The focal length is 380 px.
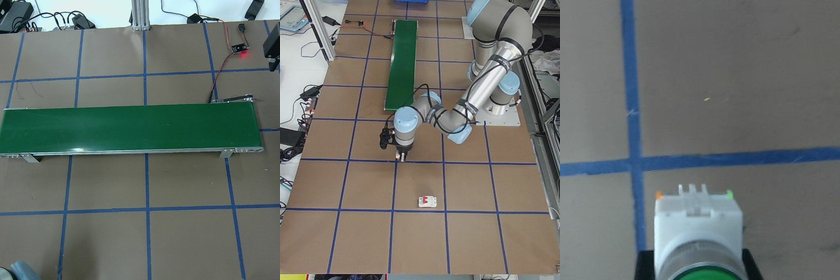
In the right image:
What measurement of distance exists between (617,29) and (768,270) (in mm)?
224

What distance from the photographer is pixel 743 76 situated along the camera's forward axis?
0.293 m

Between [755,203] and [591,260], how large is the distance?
0.138m

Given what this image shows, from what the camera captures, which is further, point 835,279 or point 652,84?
point 835,279

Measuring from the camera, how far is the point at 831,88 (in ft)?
0.989

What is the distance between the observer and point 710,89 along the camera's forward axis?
11.46 inches

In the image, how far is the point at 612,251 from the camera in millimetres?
295

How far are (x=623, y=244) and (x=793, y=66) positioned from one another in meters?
0.192

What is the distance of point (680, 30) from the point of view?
28.4 centimetres

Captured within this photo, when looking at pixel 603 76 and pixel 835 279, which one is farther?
pixel 835 279

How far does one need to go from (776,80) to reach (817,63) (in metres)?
0.034

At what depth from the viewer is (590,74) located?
280mm

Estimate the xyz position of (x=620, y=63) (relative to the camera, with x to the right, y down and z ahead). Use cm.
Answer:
(-6.0, -5.9, 28.2)

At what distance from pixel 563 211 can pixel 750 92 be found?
0.173 m

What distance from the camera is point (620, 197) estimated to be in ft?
0.956

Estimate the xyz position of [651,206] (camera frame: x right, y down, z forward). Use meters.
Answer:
(-0.038, 0.052, 0.295)

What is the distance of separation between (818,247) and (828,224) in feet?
0.068

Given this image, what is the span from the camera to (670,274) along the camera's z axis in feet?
0.404

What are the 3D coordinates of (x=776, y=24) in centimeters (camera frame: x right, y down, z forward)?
(5.8, -8.8, 29.2)

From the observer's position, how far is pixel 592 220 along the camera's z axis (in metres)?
0.290

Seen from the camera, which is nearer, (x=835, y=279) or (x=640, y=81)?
(x=640, y=81)
